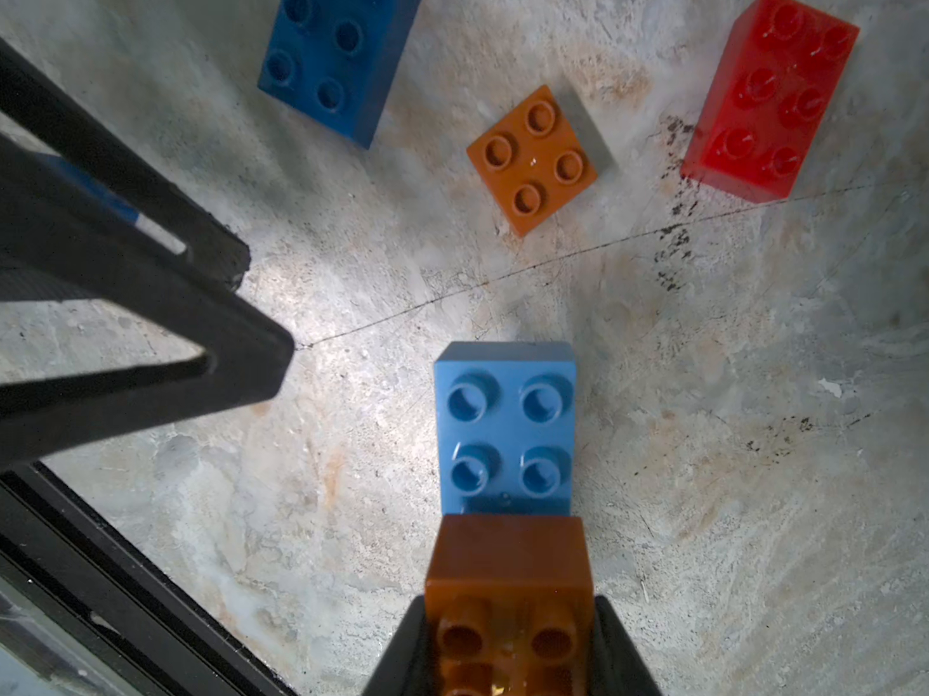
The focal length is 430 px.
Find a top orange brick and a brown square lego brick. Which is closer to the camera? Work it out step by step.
Top orange brick: pixel (532, 165), depth ~ 13.8 cm
Brown square lego brick: pixel (507, 582), depth ~ 7.7 cm
Compare the depths: 7.7 < 13.8
Closer: brown square lego brick
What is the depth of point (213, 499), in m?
0.19
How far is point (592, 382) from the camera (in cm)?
17.7
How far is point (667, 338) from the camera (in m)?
0.17
